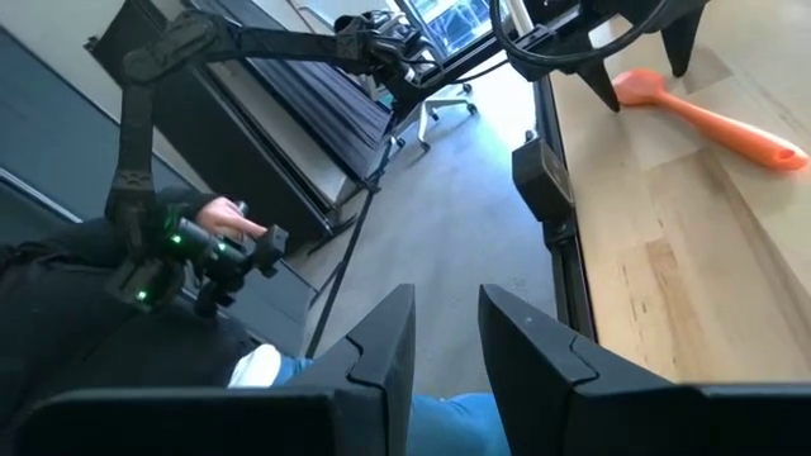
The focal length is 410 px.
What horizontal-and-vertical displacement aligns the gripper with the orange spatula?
Right: 19.9 cm; up: 1.5 cm.

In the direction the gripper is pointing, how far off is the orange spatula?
Roughly 14.5 cm.

